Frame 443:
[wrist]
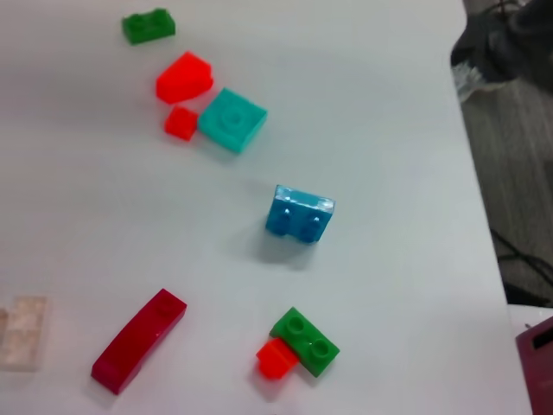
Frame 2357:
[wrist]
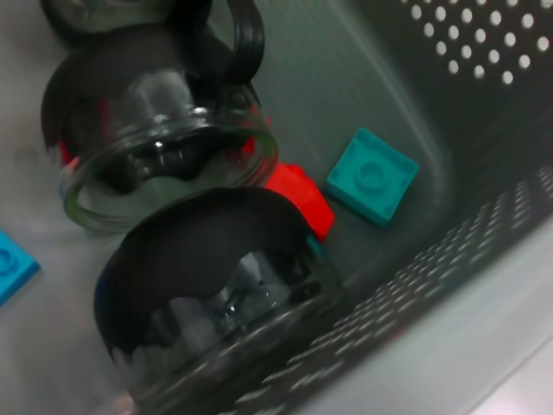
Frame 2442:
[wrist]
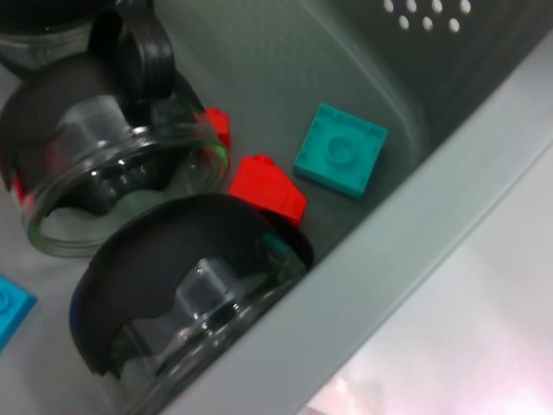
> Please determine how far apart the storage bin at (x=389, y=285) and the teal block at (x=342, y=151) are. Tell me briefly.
Around 0.169 meters, point to point.
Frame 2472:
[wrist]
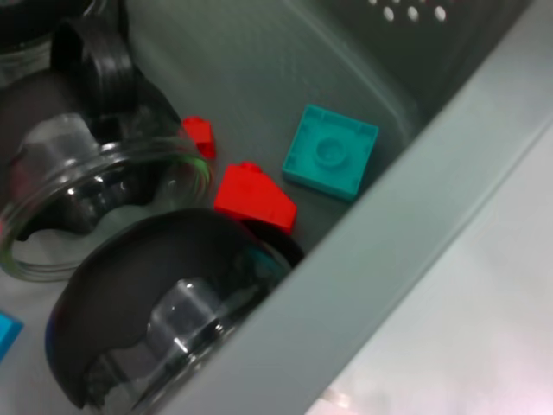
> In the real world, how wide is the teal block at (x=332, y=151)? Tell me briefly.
It's about 0.032 meters across.
